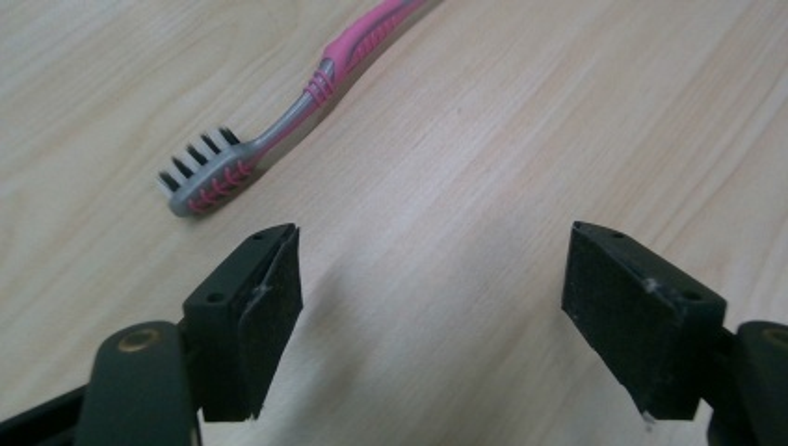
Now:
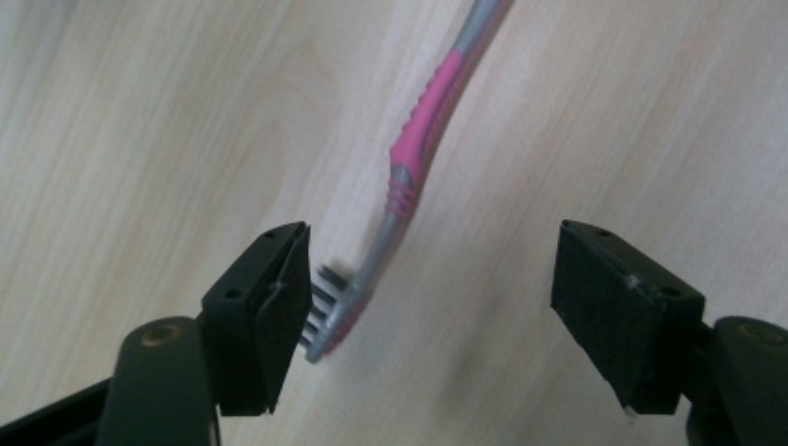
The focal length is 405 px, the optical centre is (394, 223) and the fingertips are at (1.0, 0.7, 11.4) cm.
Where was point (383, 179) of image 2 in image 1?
[312, 70]
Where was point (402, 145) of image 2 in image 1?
[336, 43]
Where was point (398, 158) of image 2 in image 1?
[330, 54]
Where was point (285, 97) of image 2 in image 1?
[252, 8]
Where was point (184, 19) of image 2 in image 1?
out of view
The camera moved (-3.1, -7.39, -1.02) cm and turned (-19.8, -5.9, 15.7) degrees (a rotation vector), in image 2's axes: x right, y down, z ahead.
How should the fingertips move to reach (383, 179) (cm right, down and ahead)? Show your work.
In image 1: (312, 70)
Lens distortion: small
Without the rotation = (312, 70) rotated by (19.8, 5.9, -15.7) degrees = (275, -84)
Shift in y = -84 - 179 = -263 px
Pixels from centre = -84 - 223 = -307 px
Depth = (focal length * move down - pixels from centre * move ahead) / shift = (405 * (-7.39) - (-307) * (-1.02)) / (-263) = (-2992.95 - 313.14) / (-263) = -3306.09 / (-263) = 12.6 cm
Right of the camera = (x - centre x) * depth / focal length = (383 - 394) * 12.6 / 405 = -0.3 cm
Down from the camera = (y - centre y) * depth / focal length = (179 - 223) * 12.6 / 405 = -1.4 cm
From the fingertips = (right, down, depth) - fingertips = (-0.3, -1.4, 12.6) - (1.0, 0.7, 11.4) = (-1.3, -2.1, 1.2) cm
Between the fingers? no
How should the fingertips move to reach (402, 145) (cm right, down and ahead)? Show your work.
In image 1: (336, 43)
Lens distortion: small
Without the rotation = (336, 43) rotated by (19.8, 5.9, -15.7) degrees = (290, -132)
Shift in y = -132 - 145 = -277 px
Pixels from centre = -132 - 223 = -355 px
Depth = (focal length * move down - pixels from centre * move ahead) / shift = (405 * (-7.39) - (-355) * (-1.02)) / (-277) = (-2992.95 - 362.1) / (-277) = -3355.05 / (-277) = 12.1 cm
Right of the camera = (x - centre x) * depth / focal length = (402 - 394) * 12.1 / 405 = 0.2 cm
Down from the camera = (y - centre y) * depth / focal length = (145 - 223) * 12.1 / 405 = -2.3 cm
From the fingertips = (right, down, depth) - fingertips = (0.2, -2.3, 12.1) - (1.0, 0.7, 11.4) = (-0.8, -3.0, 0.7) cm
Between the fingers? no
